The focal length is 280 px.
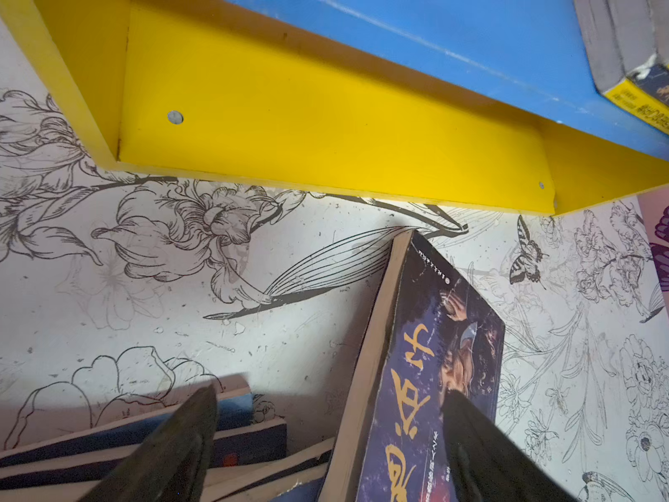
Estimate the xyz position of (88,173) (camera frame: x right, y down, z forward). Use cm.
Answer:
(-15.6, -4.6, 17.4)

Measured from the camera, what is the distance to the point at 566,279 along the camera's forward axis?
380mm

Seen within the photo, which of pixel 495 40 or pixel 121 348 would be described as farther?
pixel 121 348

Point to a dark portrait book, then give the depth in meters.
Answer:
(433, 348), 0.222 meters

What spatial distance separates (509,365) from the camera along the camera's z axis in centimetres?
30.2

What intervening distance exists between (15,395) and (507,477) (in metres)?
0.22

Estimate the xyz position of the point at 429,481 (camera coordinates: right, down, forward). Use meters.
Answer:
(0.062, 0.140, 0.187)

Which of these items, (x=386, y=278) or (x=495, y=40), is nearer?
(x=495, y=40)

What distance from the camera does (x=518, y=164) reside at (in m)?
0.36

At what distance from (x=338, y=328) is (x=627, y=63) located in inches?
9.40

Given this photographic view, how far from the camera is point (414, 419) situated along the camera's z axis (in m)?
0.19

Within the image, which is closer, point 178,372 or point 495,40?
point 495,40

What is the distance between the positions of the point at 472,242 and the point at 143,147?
1.023 feet

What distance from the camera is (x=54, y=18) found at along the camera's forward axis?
95 mm

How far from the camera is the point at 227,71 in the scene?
0.21m

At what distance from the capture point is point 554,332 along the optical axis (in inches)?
13.57

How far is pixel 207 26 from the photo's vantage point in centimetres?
21.5

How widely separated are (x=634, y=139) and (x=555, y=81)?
102mm
